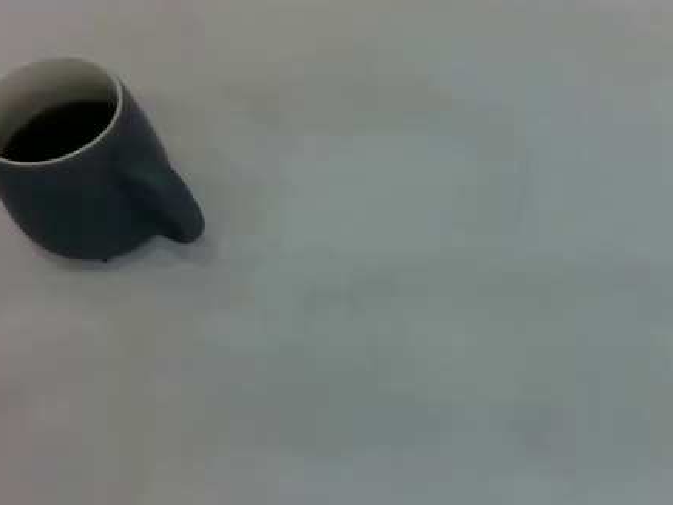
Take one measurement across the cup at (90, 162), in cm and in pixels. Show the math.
Real size ≈ 9.1 cm
Edges: (9, 211), (150, 127)
Size in pixels = √((150 - 9)² + (211 - 127)²) = 164 px
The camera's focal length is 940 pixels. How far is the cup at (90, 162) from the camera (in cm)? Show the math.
Distance = focal length · real size / size in pixels = 940 · 9.1 / 164 = 52.2 cm
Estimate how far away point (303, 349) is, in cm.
53.8
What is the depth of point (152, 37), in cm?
65.7
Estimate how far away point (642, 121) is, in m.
0.62
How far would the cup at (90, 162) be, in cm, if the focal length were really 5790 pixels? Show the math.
Distance = focal length · real size / size in pixels = 5790 · 9.1 / 164 = 321.3 cm
